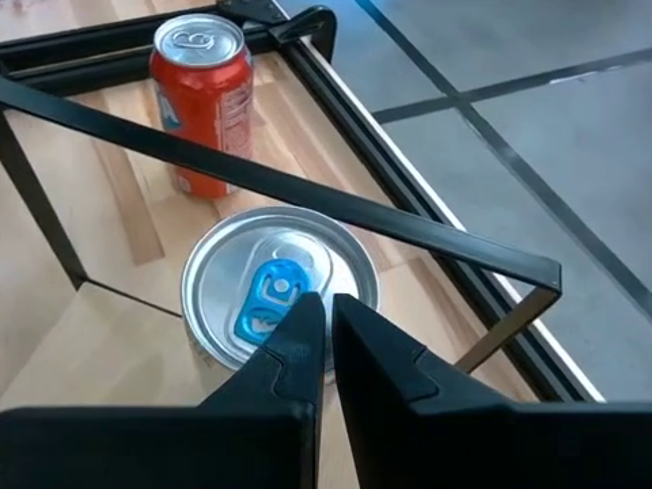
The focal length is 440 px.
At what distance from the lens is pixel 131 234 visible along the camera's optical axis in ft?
1.057

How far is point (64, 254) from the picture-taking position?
225mm

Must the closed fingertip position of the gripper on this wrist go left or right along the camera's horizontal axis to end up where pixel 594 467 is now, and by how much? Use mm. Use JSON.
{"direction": "right", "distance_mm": 20}

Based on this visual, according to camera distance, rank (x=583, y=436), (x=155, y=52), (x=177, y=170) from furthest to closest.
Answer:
(x=177, y=170) > (x=155, y=52) > (x=583, y=436)

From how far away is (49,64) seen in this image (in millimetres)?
405

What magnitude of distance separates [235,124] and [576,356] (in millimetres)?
1296

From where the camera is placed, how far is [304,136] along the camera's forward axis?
16.00 inches

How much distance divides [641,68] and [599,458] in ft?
8.921

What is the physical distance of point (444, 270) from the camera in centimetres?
34.2

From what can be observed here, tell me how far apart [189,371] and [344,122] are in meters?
0.266

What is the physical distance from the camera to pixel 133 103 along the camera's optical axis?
1.313 feet

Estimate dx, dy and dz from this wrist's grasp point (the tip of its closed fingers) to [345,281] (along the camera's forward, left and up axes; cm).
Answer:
(1.2, -0.3, 0.8)

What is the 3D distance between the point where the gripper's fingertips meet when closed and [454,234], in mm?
48

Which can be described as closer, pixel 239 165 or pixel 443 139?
pixel 239 165

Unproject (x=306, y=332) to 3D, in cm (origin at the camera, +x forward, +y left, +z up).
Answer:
(8.3, 0.4, -1.6)

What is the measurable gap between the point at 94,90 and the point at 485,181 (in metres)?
1.454

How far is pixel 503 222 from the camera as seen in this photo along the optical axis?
152.5 centimetres

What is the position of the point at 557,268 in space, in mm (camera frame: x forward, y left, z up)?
(131, -65, -7)

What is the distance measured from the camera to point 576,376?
0.294 m

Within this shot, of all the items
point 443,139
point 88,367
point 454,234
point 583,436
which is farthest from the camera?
point 443,139

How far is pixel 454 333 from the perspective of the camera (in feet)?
1.036

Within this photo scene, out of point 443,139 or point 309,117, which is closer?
point 309,117

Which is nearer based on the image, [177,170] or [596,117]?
[177,170]

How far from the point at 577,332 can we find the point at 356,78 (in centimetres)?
125.4

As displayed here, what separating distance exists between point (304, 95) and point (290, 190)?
33.2cm

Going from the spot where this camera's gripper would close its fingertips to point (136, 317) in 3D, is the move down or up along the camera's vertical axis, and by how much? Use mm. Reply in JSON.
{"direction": "down", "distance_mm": 23}

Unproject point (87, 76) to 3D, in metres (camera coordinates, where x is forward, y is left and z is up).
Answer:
(0.394, 0.221, 0.155)
